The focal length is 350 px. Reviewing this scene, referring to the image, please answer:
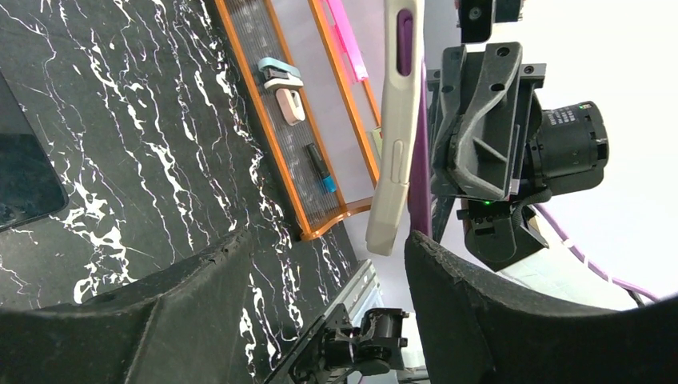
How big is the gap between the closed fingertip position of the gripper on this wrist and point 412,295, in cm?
4.3

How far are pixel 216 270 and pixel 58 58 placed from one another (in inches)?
13.99

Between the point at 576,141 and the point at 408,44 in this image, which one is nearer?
the point at 408,44

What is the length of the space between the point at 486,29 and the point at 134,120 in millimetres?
359

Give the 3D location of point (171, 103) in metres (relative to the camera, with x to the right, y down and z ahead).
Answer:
(-0.204, -0.116, 0.434)

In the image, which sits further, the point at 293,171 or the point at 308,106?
the point at 308,106

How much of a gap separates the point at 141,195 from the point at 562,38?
0.685 metres

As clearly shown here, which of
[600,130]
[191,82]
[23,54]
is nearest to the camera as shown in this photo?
[600,130]

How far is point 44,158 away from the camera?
0.952 ft

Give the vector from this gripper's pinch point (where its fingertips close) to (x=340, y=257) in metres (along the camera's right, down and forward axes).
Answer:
(0.018, 0.110, 0.568)

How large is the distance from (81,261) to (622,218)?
801 mm

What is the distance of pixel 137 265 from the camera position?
342mm

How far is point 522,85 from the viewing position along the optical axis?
23.3 cm

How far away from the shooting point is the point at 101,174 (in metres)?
0.334

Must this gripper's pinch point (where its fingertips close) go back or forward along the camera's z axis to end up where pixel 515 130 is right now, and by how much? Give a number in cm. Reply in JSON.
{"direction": "forward", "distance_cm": 7.1}

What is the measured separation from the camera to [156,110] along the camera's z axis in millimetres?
411

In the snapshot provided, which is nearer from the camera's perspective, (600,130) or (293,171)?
(600,130)

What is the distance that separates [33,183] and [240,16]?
46.0cm

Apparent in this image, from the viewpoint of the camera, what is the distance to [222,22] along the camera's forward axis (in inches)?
21.64

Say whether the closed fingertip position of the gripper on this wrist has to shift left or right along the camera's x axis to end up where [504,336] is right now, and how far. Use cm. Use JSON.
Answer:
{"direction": "right", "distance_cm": 3.4}

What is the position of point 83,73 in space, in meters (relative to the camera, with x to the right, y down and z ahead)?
(-0.252, -0.123, 0.345)

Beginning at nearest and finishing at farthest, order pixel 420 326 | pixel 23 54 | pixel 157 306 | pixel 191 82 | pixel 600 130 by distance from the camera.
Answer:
1. pixel 157 306
2. pixel 420 326
3. pixel 600 130
4. pixel 23 54
5. pixel 191 82

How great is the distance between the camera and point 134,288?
83 millimetres

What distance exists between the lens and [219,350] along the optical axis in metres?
0.107

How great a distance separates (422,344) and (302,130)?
1.990ft

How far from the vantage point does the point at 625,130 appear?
0.576 metres

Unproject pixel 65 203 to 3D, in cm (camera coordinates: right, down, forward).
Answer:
(-23.3, 0.7, 29.8)
